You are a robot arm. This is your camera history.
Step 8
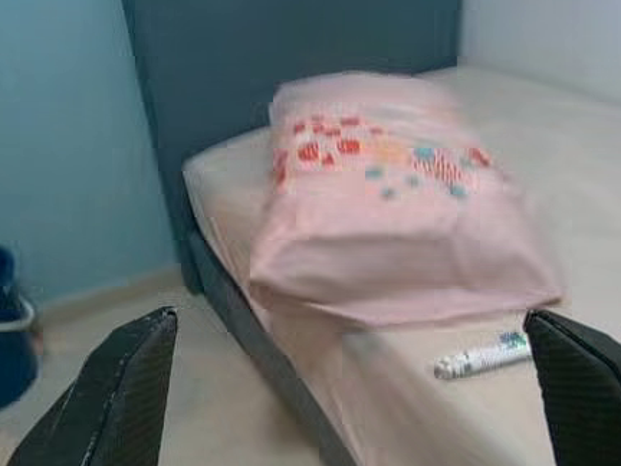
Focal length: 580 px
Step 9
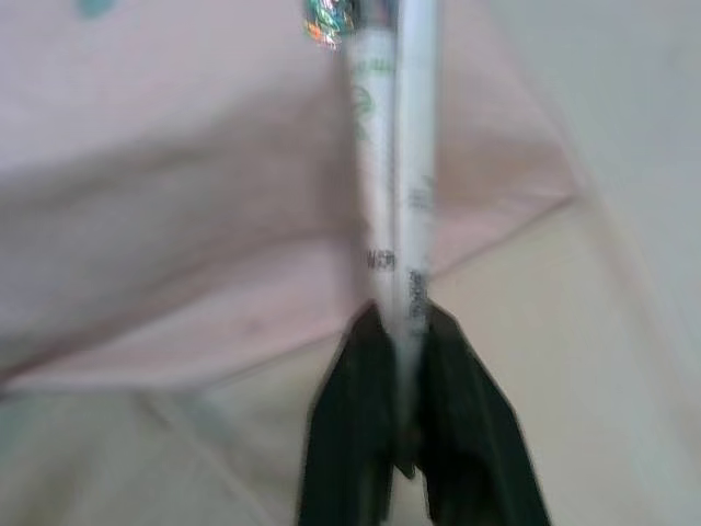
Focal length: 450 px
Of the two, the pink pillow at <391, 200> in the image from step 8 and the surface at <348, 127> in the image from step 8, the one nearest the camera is the pink pillow at <391, 200> in the image from step 8.
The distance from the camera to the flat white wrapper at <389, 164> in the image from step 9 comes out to 8.7 cm.
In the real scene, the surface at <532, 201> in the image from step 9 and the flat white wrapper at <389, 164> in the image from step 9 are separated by 17.9 cm, point to point.
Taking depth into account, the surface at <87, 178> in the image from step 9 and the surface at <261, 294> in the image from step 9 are 8.9 cm apart.
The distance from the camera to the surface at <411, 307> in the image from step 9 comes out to 8.4 cm.
